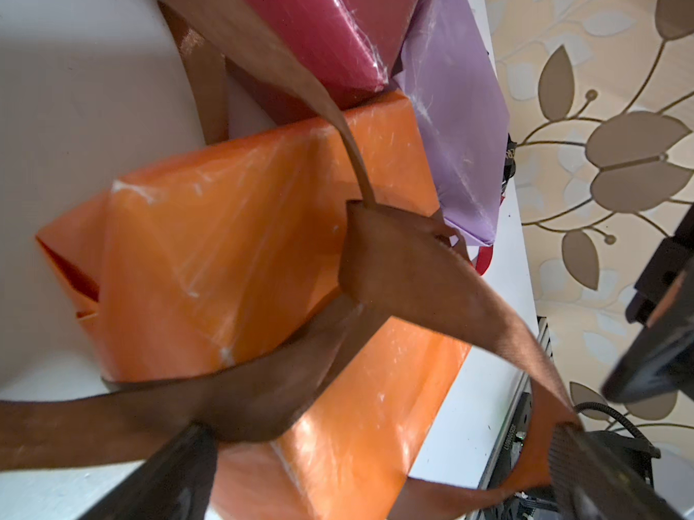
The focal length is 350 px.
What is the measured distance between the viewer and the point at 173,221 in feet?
0.273

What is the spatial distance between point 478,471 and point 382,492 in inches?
11.93

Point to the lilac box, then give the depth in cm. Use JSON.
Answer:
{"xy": [456, 113], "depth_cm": 19.9}

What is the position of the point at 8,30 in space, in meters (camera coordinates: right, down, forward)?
(-0.109, -0.070, 0.122)

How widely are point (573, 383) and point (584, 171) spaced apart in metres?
0.401

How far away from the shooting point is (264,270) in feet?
0.330

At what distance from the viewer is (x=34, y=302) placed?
0.124 metres

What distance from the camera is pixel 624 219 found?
1.770ft

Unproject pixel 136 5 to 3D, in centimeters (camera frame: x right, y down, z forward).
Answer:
(-8.7, -10.0, 15.0)

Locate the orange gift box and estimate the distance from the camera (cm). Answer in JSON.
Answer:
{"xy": [210, 257], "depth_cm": 8.9}

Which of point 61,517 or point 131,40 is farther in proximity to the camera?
point 131,40

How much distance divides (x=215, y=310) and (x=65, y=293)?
7.2 centimetres

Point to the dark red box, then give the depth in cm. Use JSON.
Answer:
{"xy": [307, 7], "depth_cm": 13.3}

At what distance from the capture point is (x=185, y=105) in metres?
0.162

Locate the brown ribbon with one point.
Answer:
[424,285]

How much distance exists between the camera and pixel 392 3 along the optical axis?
0.159 meters

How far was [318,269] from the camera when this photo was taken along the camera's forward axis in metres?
0.116

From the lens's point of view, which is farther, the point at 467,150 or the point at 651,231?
the point at 651,231

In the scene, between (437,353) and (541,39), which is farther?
(541,39)

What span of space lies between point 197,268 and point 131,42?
11.7 centimetres

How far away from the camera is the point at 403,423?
14.3 cm
